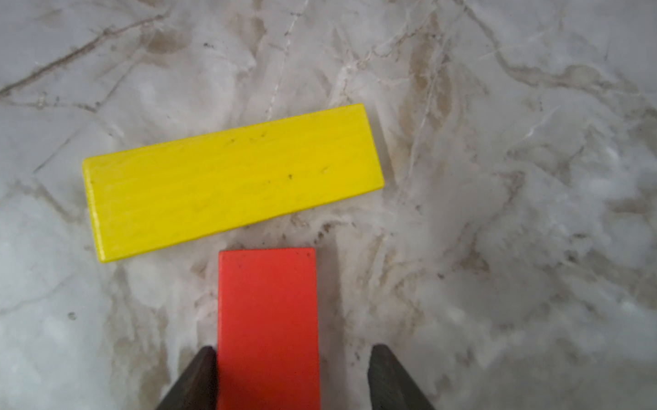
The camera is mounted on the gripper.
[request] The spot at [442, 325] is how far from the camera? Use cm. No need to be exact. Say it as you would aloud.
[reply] Twelve centimetres.
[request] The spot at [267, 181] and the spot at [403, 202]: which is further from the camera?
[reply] The spot at [403, 202].
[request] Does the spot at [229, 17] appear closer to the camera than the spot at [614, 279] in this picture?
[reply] Yes.
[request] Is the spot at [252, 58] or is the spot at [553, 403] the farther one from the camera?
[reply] The spot at [553, 403].
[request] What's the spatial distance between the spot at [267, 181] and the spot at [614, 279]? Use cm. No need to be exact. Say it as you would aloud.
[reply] Fifteen centimetres.
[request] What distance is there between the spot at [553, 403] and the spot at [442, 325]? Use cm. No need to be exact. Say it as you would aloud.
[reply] Five centimetres.
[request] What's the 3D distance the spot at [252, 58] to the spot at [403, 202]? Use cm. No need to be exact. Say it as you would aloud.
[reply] Eight centimetres.
